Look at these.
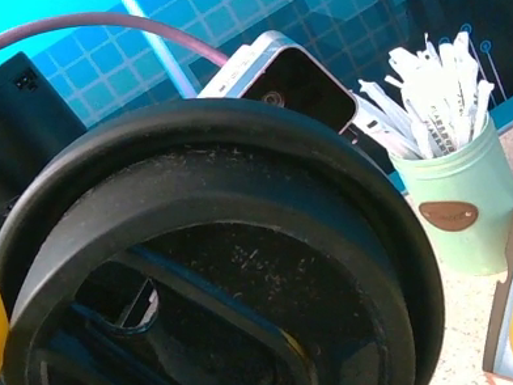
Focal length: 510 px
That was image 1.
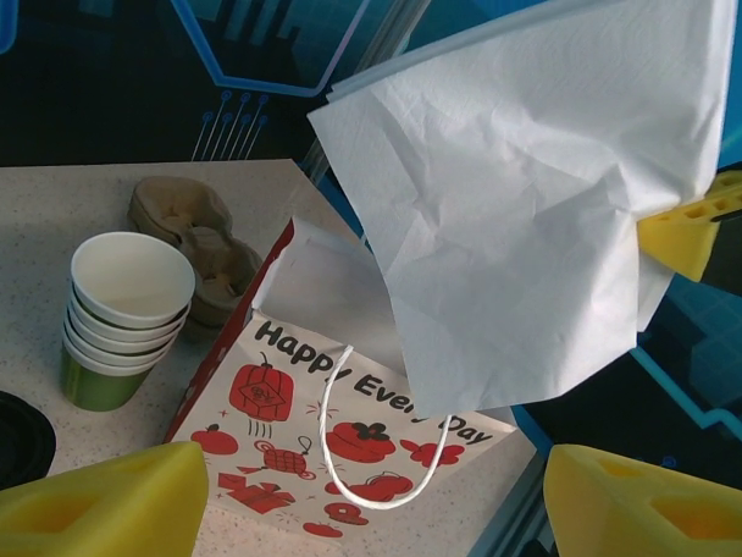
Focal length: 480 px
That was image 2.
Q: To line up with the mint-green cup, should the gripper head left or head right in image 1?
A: Right
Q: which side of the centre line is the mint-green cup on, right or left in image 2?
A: Left
